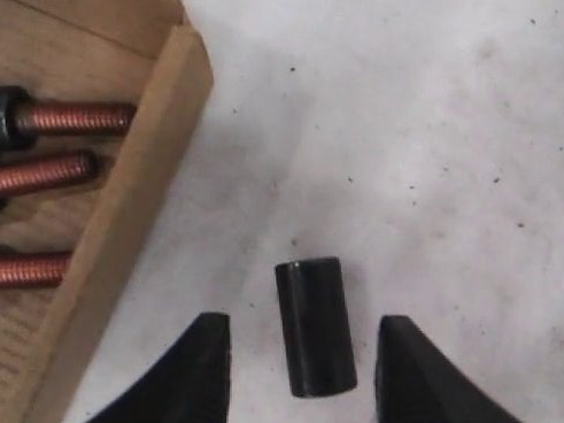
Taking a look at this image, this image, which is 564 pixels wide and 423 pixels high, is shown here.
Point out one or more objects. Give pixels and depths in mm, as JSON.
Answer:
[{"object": "sleeve", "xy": [315, 325], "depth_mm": 146}]

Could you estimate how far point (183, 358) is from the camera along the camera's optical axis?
0.095 m

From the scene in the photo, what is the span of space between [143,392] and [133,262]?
79 millimetres

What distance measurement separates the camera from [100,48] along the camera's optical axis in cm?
16.9

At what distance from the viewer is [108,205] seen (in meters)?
0.126

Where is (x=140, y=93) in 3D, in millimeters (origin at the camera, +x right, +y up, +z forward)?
(-41, 35, 167)

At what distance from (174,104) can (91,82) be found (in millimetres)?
48

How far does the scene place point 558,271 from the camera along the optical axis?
6.23 inches

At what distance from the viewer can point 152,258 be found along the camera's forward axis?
164 mm

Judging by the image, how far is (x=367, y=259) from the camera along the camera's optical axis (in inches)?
6.34

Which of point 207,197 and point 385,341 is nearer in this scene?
point 385,341

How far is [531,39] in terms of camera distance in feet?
0.537

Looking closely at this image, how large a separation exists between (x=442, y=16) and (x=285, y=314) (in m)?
0.098

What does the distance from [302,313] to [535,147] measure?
8.2cm

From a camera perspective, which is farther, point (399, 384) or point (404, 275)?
point (404, 275)

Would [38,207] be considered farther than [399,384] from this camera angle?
Yes

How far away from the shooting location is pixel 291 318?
0.148 m

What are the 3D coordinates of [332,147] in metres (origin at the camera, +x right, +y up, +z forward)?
(0.015, 0.019, 0.164)
